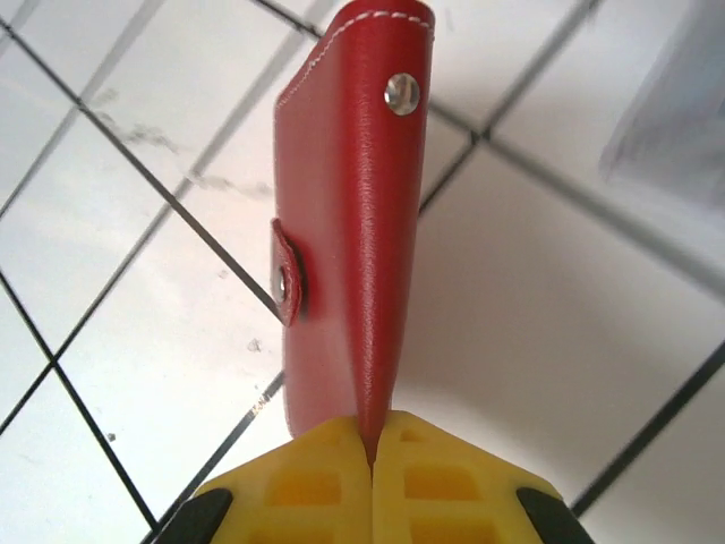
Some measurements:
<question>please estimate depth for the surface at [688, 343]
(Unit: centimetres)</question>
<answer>12.9 centimetres</answer>
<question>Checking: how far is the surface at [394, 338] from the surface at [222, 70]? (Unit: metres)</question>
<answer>0.188 metres</answer>
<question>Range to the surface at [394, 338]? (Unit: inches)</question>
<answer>3.1 inches</answer>
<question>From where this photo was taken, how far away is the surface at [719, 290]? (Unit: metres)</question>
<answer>0.128 metres</answer>
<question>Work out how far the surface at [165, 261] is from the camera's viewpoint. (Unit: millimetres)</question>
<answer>204 millimetres</answer>
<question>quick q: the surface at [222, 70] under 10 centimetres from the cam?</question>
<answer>no</answer>
